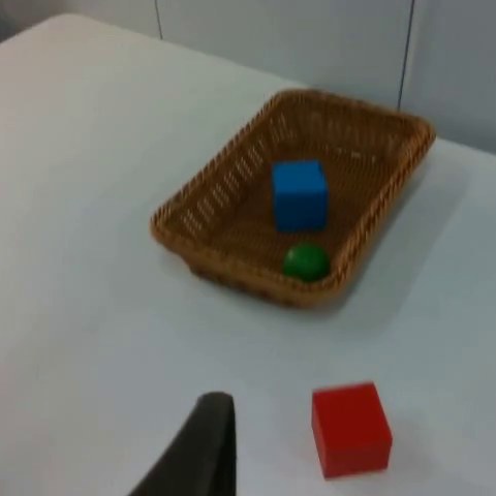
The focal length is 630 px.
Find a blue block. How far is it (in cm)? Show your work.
Pixel: (299, 181)
Edge pixels: (300, 161), (300, 230)
Size in pixels = 230 − 161 = 69 px
True size ≈ 6.9 cm
Depth = focal length × true size ÷ size in pixels = 630 × 6.9 ÷ 69 = 63.0 cm
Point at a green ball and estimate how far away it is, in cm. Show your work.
Pixel: (306, 260)
Edge pixels: (284, 262), (329, 262)
Size in pixels = 329 − 284 = 45 px
True size ≈ 4.0 cm
Depth = focal length × true size ÷ size in pixels = 630 × 4.0 ÷ 45 = 56.0 cm
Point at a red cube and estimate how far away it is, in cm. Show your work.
Pixel: (349, 424)
Edge pixels: (344, 386), (358, 472)
Size in pixels = √((358 − 344)² + (472 − 386)²) = 87 px
True size ≈ 6.1 cm
Depth = focal length × true size ÷ size in pixels = 630 × 6.1 ÷ 87 = 44.2 cm
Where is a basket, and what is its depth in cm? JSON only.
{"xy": [216, 222], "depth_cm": 64.8}
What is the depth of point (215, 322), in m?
0.58
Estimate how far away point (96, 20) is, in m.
1.05
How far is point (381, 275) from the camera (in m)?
0.62
